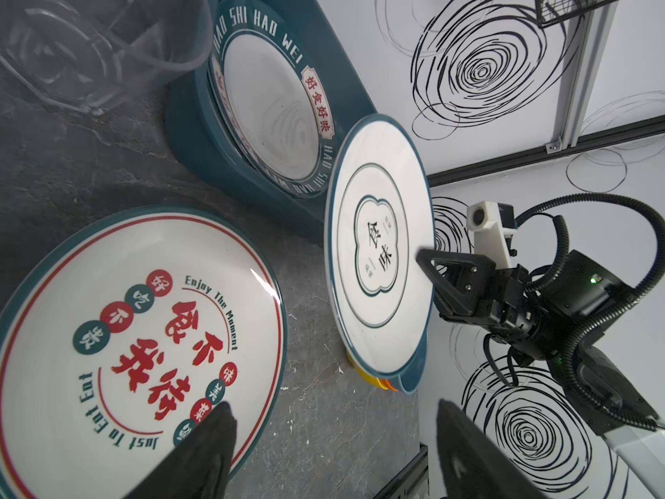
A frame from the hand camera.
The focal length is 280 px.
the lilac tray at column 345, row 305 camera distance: Not in this picture
dark teal plastic bin in frame: Y
pixel of the red-lettered plate: column 135, row 341
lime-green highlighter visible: N
